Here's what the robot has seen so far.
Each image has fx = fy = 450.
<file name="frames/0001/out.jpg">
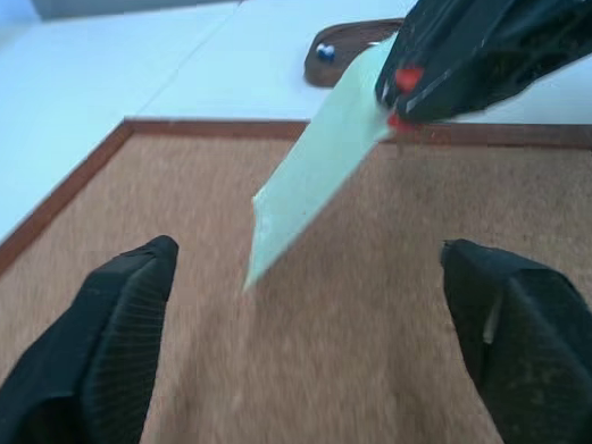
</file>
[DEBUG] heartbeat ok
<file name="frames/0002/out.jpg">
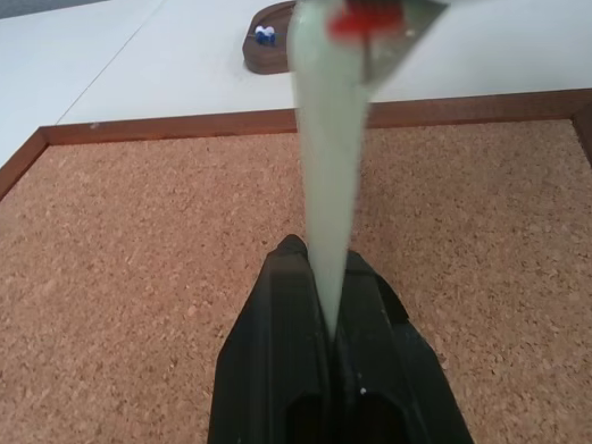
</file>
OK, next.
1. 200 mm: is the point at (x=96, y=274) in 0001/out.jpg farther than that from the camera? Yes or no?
no
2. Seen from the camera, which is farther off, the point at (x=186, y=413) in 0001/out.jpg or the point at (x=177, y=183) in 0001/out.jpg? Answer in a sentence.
The farther one is the point at (x=177, y=183) in 0001/out.jpg.
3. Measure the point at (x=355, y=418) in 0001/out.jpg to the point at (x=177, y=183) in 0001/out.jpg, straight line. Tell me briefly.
157 mm or so.
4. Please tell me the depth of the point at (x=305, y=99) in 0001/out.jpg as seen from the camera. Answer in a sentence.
I'd say 312 mm.
